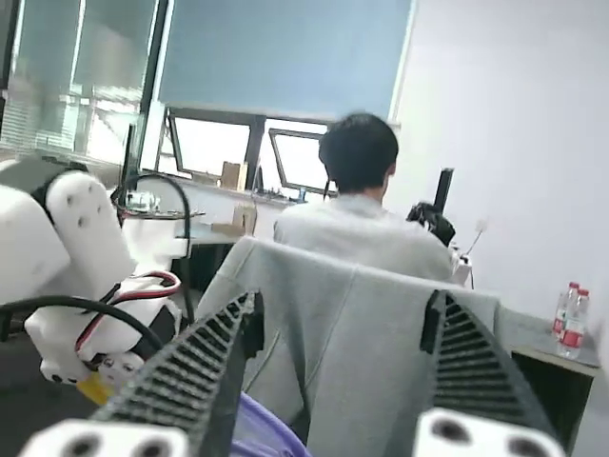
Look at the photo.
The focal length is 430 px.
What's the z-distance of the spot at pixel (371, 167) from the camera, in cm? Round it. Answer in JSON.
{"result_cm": 92}
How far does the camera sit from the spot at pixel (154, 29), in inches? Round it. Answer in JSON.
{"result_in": 118}
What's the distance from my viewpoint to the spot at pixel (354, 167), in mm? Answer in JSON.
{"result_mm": 926}
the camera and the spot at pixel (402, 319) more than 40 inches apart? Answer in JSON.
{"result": false}
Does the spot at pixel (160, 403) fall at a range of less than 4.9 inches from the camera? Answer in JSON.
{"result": true}
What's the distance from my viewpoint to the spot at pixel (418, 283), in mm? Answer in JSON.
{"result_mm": 643}
